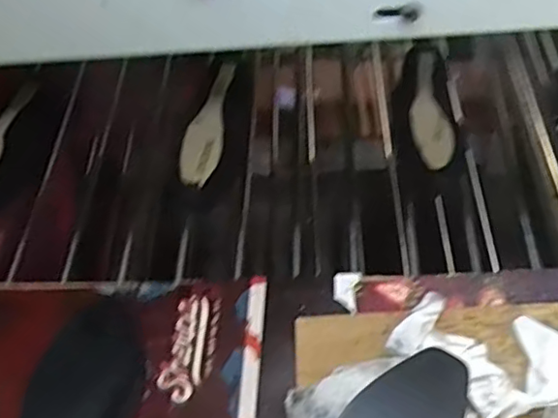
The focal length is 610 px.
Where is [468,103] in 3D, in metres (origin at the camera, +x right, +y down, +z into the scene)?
(0.356, -0.199, 1.132)

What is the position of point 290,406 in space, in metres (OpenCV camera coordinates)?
(0.009, 0.157, 0.477)

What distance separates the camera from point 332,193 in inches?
48.70

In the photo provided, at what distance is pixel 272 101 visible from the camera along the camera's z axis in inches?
46.86

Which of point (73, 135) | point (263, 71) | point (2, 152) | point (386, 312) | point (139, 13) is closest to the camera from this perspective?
point (139, 13)

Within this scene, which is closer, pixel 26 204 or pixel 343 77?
pixel 26 204

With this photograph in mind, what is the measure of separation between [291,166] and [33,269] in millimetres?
454

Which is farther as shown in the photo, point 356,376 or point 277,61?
point 277,61

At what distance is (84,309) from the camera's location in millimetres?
608

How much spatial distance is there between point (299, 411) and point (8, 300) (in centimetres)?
37.8

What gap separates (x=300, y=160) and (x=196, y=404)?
627mm

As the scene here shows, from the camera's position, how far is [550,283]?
56.9 cm

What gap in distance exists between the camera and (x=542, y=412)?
471 millimetres

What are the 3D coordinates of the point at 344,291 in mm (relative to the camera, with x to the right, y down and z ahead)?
(64, 80, 584)

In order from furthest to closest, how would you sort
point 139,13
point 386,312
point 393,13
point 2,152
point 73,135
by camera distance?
point 73,135 → point 2,152 → point 386,312 → point 139,13 → point 393,13

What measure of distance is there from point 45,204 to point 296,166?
1.416 ft

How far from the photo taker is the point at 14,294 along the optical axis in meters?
0.682

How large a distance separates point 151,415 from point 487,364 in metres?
0.298

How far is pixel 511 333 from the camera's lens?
0.532 m

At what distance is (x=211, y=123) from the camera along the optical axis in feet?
2.433

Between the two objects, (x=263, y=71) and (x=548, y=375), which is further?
(x=263, y=71)

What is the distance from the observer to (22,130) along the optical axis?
838 millimetres

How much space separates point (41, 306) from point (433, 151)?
0.453 metres
